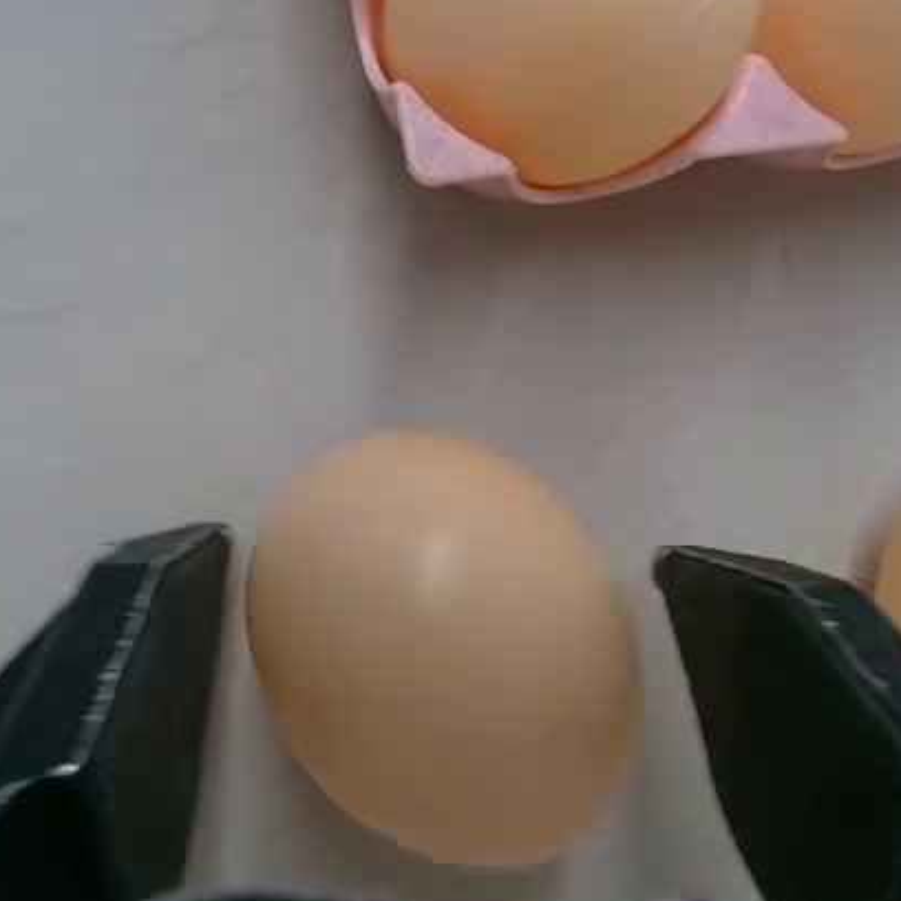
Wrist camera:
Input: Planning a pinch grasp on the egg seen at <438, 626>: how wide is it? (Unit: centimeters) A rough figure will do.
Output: 4 cm
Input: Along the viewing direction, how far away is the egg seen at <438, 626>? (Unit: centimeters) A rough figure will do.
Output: 8 cm
